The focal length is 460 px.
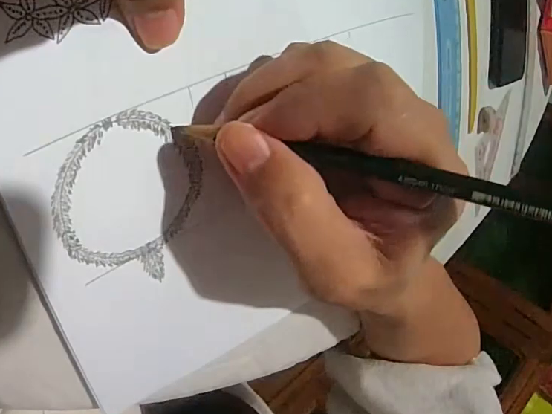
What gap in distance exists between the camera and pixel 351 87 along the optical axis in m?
0.122

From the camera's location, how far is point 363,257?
15.1cm

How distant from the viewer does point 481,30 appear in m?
0.298

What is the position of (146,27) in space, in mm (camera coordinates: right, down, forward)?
(-38, -56, 131)

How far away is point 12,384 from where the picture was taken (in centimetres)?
15.1

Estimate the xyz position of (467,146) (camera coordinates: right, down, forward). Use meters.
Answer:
(0.155, -0.043, 0.335)

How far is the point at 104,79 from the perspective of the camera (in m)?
0.132

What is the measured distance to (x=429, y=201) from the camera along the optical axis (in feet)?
0.446

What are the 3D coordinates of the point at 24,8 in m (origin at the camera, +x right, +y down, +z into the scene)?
(-0.067, -0.057, 0.105)

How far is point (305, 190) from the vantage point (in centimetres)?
13.6

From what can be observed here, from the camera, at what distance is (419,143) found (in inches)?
5.01

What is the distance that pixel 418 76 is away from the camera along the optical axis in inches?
9.50
